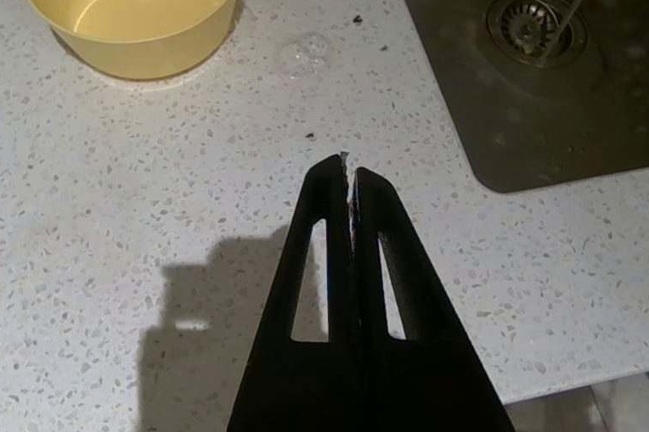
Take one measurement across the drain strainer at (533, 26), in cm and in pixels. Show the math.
Actual size ≈ 11.7 cm
Edges: (490, 5), (582, 51)
Apparent size = √((582 - 490)² + (51 - 5)²) = 103 px
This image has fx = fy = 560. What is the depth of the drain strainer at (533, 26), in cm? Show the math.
Distance = focal length · actual size / apparent size = 560 · 11.7 / 103 = 63.6 cm
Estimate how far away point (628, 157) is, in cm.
57.0
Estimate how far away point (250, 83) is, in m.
0.33
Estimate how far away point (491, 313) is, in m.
0.27
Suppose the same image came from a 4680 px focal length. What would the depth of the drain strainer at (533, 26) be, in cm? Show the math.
Distance = focal length · actual size / apparent size = 4680 · 11.7 / 103 = 531.6 cm
